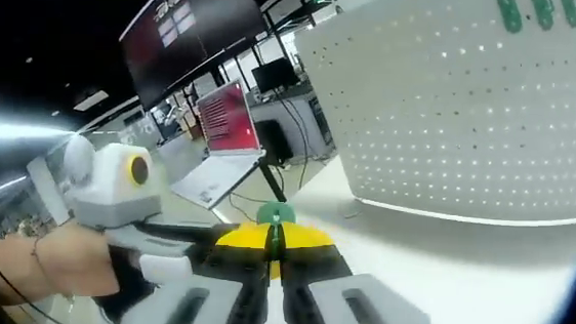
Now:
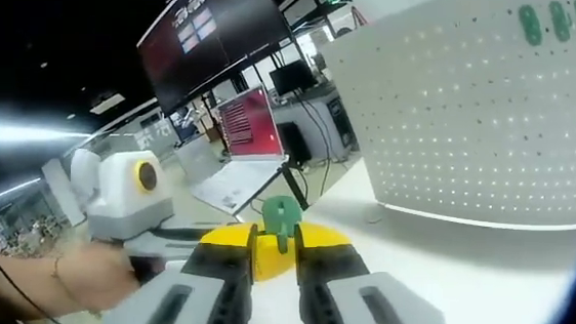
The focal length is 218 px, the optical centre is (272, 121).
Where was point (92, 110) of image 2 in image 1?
[76, 107]
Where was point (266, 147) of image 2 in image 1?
[244, 141]
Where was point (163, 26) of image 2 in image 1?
[144, 20]
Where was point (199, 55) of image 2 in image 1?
[178, 50]
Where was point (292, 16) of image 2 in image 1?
[277, 15]
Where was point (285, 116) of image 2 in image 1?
[266, 113]
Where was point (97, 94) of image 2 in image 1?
[82, 90]
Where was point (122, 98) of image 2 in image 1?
[106, 95]
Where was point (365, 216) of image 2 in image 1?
[341, 211]
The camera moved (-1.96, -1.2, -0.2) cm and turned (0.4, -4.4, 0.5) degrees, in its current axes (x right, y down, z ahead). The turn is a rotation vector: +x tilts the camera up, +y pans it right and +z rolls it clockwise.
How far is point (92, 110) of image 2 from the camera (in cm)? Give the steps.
In image 1: (76, 107)
Lens distortion: too large to triangulate
Estimated depth ≈ 423.7 cm
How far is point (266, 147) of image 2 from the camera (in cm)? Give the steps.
In image 1: (244, 141)
Lens distortion: small
Corrected for the turn = (244, 141) rotated by (-0.4, 4.4, -0.5) degrees = (261, 143)
Disparity in x = 261 − 266 = -5 px, too small to triangulate
Estimated depth ≈ 71.8 cm
